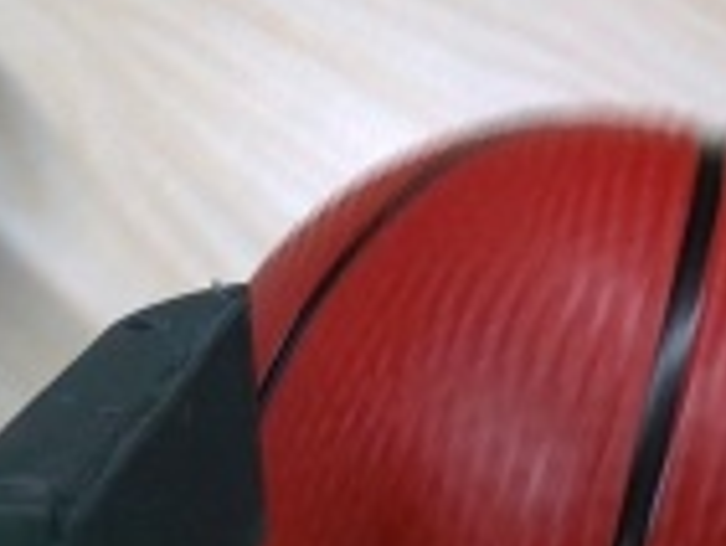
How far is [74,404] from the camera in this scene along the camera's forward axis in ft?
0.262

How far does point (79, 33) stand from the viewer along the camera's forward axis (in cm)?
32.9

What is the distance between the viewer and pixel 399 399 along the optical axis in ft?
0.356

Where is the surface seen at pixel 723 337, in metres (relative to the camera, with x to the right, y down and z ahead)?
(0.034, 0.006, 0.103)

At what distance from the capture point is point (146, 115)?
1.013 feet

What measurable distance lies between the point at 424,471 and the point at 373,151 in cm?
19.9

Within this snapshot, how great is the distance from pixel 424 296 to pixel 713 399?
0.033m

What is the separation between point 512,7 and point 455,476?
245mm

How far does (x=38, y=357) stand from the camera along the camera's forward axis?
267mm

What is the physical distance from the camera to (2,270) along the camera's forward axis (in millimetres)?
283

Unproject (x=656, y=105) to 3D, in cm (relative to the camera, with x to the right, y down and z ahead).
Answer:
(8.1, -4.6, 29.9)

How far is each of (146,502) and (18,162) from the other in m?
0.241

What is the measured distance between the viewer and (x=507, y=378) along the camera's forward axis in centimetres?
10.4

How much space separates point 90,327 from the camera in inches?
10.68

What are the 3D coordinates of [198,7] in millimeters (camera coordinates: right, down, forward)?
(-45, -76, 331)

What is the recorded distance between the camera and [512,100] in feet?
0.993

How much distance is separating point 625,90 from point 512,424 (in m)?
0.219
